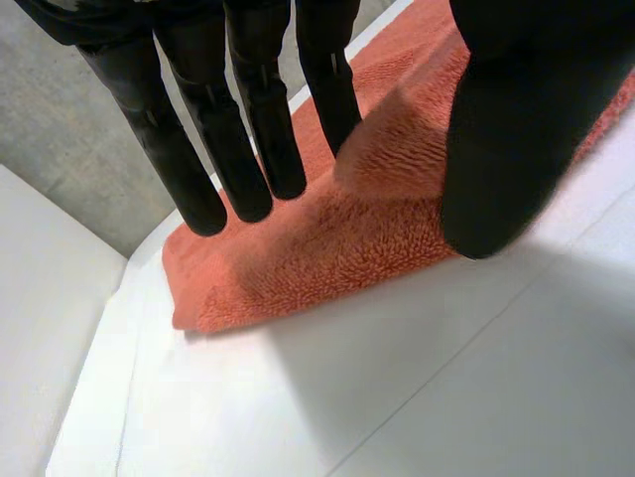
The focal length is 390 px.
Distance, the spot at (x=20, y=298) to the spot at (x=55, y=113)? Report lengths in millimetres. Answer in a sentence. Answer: The spot at (x=20, y=298) and the spot at (x=55, y=113) sit about 286 millimeters from each other.
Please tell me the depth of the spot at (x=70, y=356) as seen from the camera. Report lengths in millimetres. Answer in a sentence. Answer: From the lens, the spot at (x=70, y=356) is about 352 millimeters away.
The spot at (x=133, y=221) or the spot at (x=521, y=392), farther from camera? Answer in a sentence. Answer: Between the spot at (x=133, y=221) and the spot at (x=521, y=392), the more distant from the lens is the spot at (x=133, y=221).
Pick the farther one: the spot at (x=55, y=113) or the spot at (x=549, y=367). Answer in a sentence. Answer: Of the two, the spot at (x=55, y=113) and the spot at (x=549, y=367), the farther is the spot at (x=55, y=113).
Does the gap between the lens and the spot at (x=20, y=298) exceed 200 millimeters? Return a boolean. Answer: true
